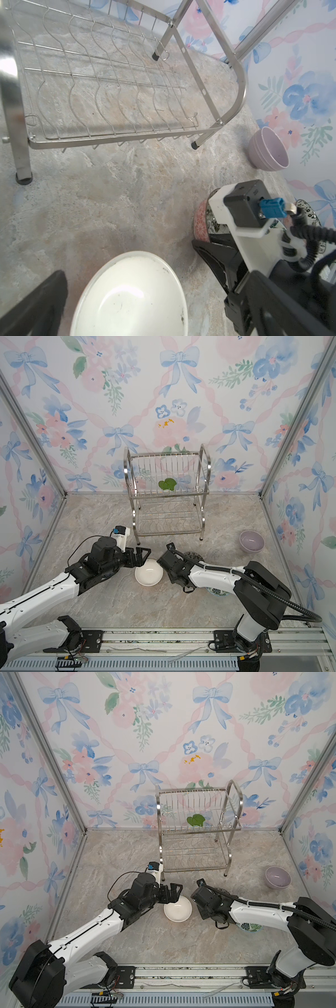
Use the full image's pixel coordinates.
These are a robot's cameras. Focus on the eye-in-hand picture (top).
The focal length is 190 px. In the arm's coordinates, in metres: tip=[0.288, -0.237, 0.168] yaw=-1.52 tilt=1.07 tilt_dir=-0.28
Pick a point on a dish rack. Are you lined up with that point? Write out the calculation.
Dish rack: pixel (98, 87)
Going straight down, the gripper lands at: (98, 284)
Error right in the image ≈ -0.030 m
Error up in the image ≈ 0.280 m
Image right, in the arm's axes = (cos(yaw), sin(yaw)) = (cos(-1.52), sin(-1.52)) = (0.051, -0.999)
Image up, in the arm's axes = (-sin(yaw), cos(yaw)) = (0.999, 0.051)
Move = error right * image right + error up * image up = -0.030 * (0.051, -0.999) + 0.280 * (0.999, 0.051) = (0.278, 0.044) m
Target = tip + move = (0.288, -0.237) + (0.278, 0.044) = (0.566, -0.193) m
Length of the move = sqrt(0.278^2 + 0.044^2) = 0.281 m
Lined up (within 0.02 m)? 0.281 >= 0.02, so no
